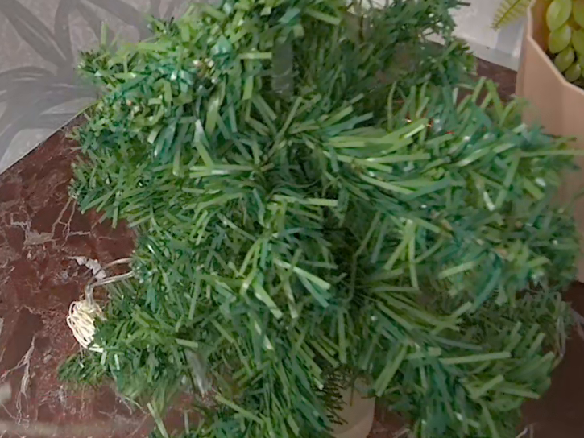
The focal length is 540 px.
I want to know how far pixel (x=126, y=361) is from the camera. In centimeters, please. 22.3 centimeters from the camera.
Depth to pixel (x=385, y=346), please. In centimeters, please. 23.6 centimeters or so.
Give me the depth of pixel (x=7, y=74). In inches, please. It's about 25.6 inches away.
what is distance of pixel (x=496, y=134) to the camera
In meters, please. I'd say 0.221 meters.
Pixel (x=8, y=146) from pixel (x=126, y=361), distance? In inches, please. Around 23.7 inches.
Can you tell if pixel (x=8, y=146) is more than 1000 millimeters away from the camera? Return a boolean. false
